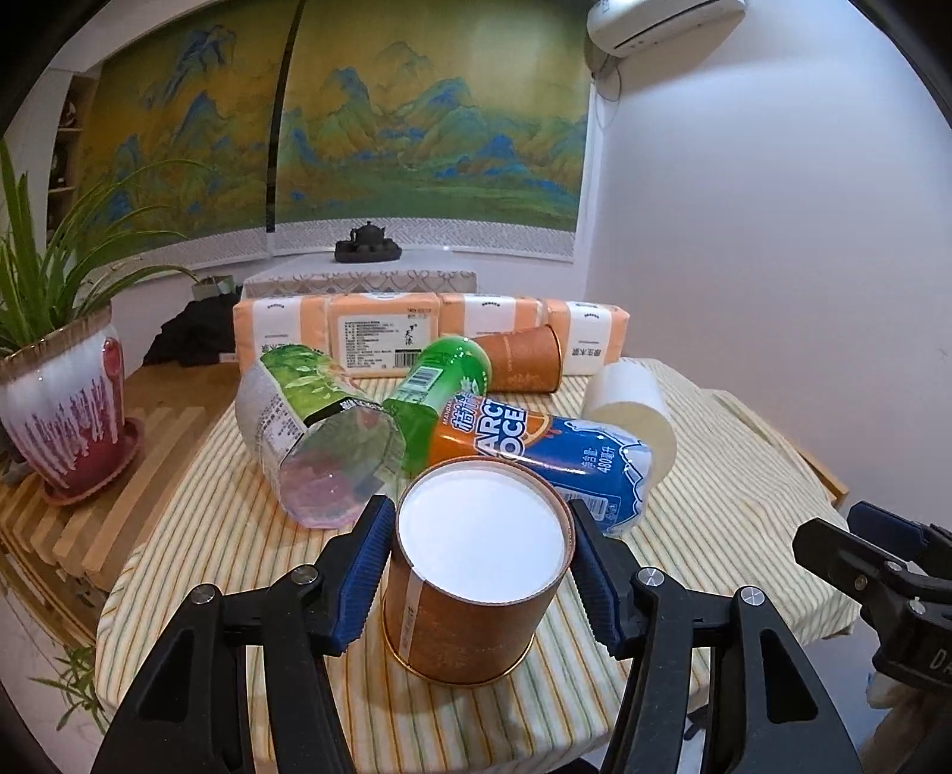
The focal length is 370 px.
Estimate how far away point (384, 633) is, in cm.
13.8
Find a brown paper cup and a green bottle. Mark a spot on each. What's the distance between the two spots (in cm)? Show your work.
Brown paper cup: pixel (527, 358), depth ≈ 33.8 cm
Green bottle: pixel (454, 364), depth ≈ 27.6 cm
Gap across the image ≈ 6.5 cm
Depth gap = 33.8 - 27.6 = 6.2 cm
Distance = √(gap across the image² + depth gap²) = √(6.5² + 6.2²) = 9.0 cm
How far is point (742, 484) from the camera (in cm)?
25.5
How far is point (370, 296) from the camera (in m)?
0.345
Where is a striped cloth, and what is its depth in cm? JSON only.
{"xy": [722, 520], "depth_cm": 22.0}
